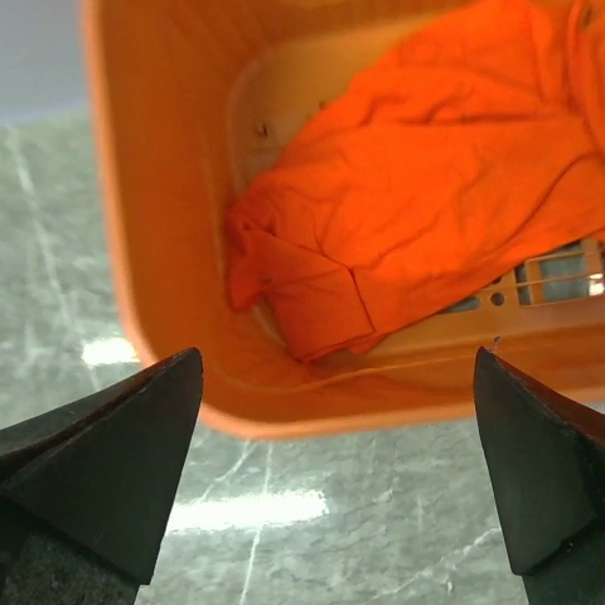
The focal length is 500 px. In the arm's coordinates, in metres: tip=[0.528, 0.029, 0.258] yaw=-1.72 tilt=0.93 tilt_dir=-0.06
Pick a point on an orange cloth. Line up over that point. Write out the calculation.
Orange cloth: at (523, 129)
Spot straight below the gripper: (383, 340)
Gap right in the image ≈ 0.093 m
Gap up in the image ≈ 0.138 m
Image right, in the arm's axes = (cos(yaw), sin(yaw)) = (cos(-1.72), sin(-1.72)) = (-0.149, -0.989)
Image up, in the arm's axes = (-sin(yaw), cos(yaw)) = (0.989, -0.149)
Move = gap right * image right + gap up * image up = 0.093 * (-0.149, -0.989) + 0.138 * (0.989, -0.149) = (0.123, -0.113) m
Goal = tip + move = (0.528, 0.029) + (0.123, -0.113) = (0.651, -0.084) m
Distance to move = sqrt(0.123^2 + (-0.113)^2) = 0.167 m
Lined up before the move (within 0.02 m)? 0.167 >= 0.02, so no
